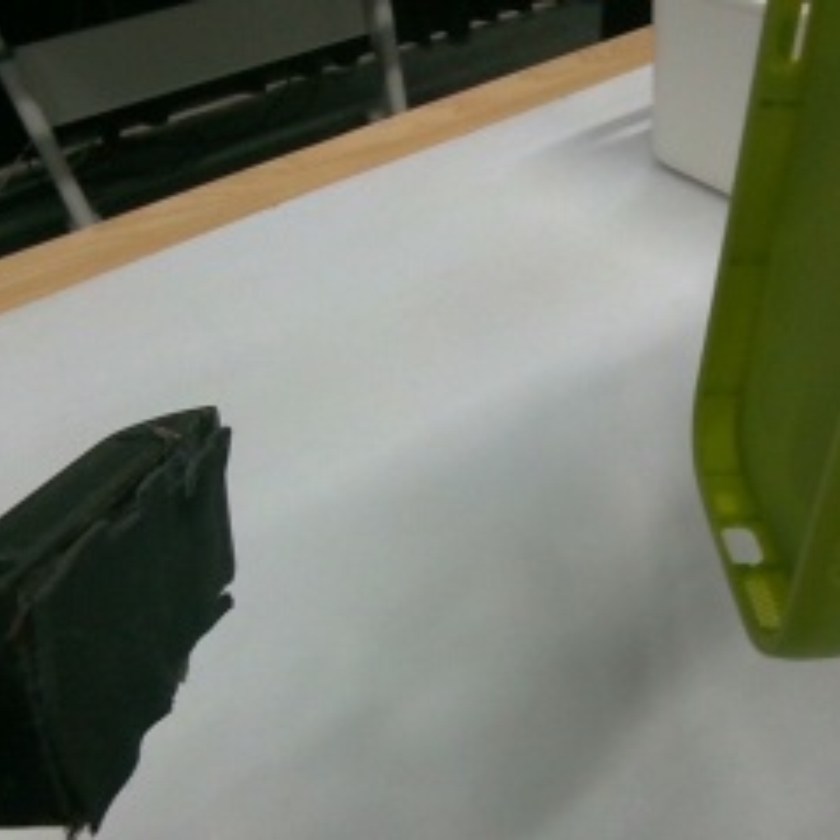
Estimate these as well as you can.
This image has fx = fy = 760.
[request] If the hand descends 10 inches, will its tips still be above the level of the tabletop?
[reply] Nope.
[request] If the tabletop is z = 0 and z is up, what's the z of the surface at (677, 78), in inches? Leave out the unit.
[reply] 2.1
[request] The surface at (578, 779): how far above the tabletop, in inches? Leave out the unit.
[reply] 0.0
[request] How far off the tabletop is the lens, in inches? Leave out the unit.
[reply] 7.9
